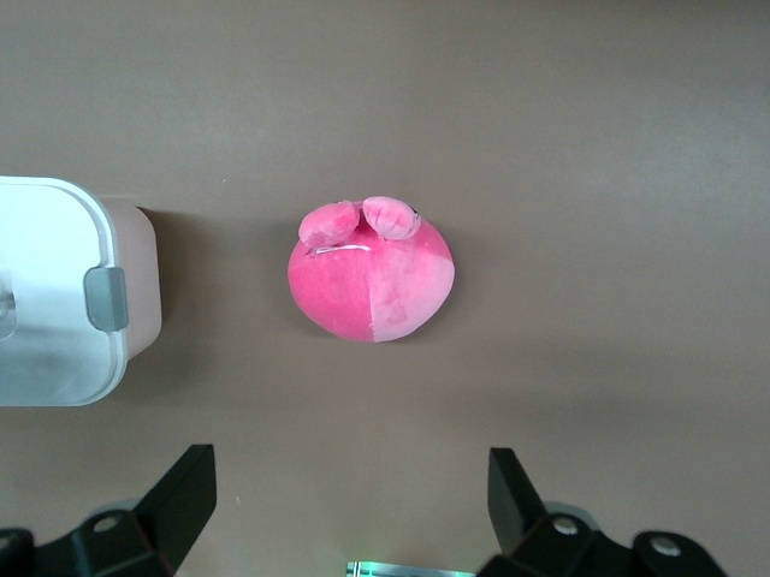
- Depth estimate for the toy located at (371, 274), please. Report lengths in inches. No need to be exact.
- Estimated at 18 inches.
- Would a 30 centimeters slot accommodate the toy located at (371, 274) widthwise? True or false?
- True
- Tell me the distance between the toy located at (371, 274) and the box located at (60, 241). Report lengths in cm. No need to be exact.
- About 30 centimeters apart.
